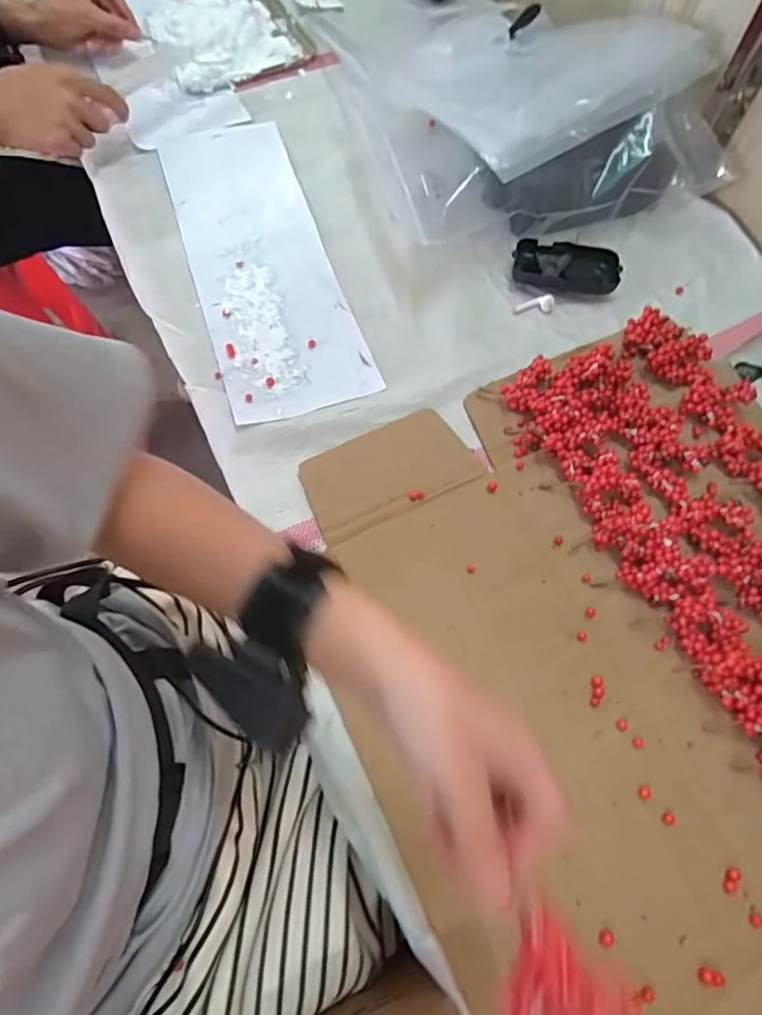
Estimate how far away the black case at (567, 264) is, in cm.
59.0
